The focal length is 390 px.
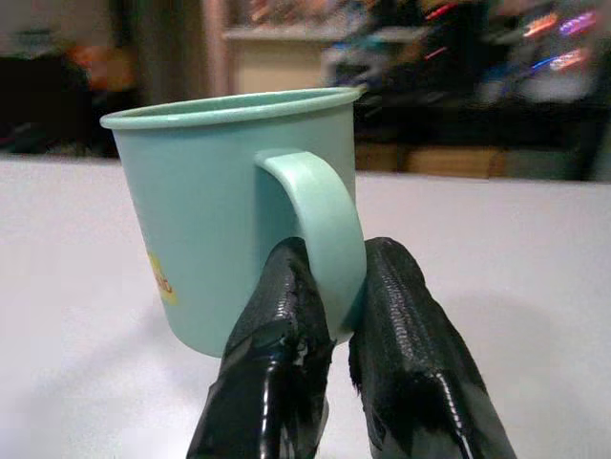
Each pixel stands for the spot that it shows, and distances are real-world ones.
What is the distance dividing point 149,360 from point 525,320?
0.285 m

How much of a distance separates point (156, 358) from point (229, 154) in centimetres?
21.3

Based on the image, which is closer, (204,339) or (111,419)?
(204,339)

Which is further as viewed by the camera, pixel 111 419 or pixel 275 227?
pixel 111 419

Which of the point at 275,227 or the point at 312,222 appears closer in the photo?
the point at 312,222

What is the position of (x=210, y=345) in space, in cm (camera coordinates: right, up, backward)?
(-3.4, -4.3, -14.0)

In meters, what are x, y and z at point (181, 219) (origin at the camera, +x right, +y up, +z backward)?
(-0.036, 0.002, -0.115)

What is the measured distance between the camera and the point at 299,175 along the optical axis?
8.4cm

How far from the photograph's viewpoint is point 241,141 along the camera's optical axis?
99mm

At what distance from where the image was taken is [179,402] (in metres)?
0.232

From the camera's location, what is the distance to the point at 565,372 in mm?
257

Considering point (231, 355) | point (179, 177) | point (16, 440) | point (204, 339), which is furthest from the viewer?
point (16, 440)

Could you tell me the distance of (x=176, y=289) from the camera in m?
0.132

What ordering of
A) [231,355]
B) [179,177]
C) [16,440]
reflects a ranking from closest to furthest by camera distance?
[231,355], [179,177], [16,440]

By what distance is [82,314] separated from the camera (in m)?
0.309

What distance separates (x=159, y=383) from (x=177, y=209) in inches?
6.91

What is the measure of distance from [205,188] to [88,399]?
0.200 m

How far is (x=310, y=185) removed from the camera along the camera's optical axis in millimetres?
81

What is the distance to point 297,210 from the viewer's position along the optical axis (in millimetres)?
79

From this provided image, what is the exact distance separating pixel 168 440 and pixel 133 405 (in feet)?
0.117

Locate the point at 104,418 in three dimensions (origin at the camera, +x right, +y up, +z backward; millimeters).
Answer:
(-115, -111, -222)

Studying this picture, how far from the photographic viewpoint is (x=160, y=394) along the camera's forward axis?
238 millimetres

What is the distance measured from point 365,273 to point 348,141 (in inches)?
2.76
